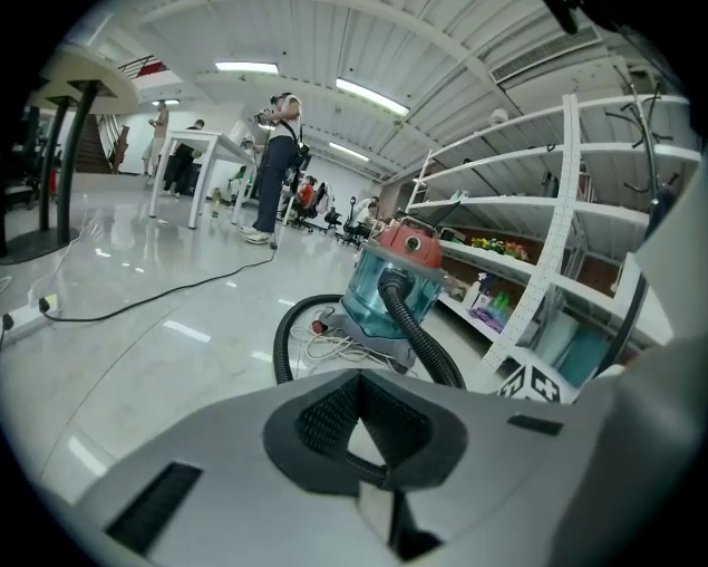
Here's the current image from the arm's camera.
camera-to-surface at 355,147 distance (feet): 14
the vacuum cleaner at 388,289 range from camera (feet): 1
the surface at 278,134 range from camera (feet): 4
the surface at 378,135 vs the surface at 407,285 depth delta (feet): 10
